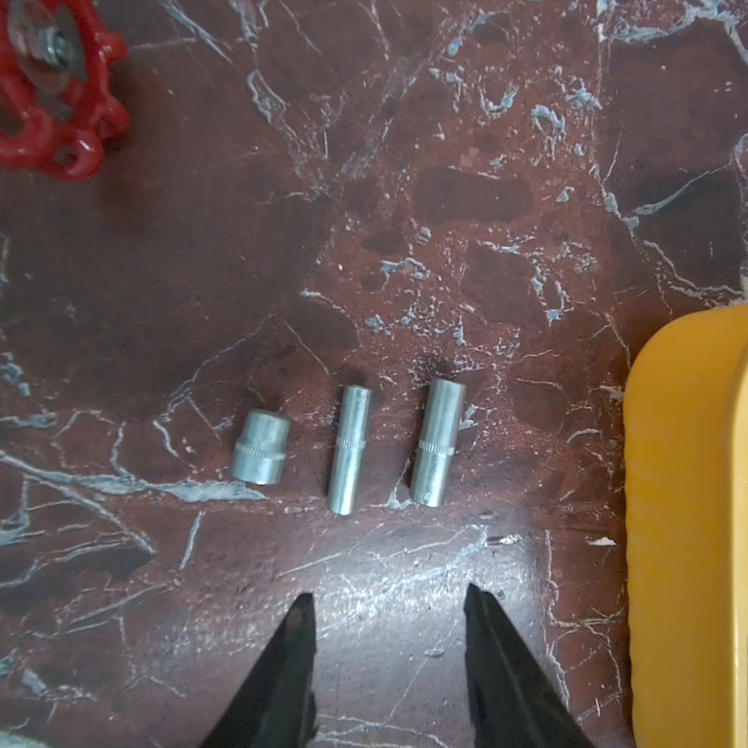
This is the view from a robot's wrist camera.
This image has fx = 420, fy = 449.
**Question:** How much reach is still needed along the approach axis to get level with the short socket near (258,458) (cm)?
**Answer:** 5.7 cm

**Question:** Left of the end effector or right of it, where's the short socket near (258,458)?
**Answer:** Left

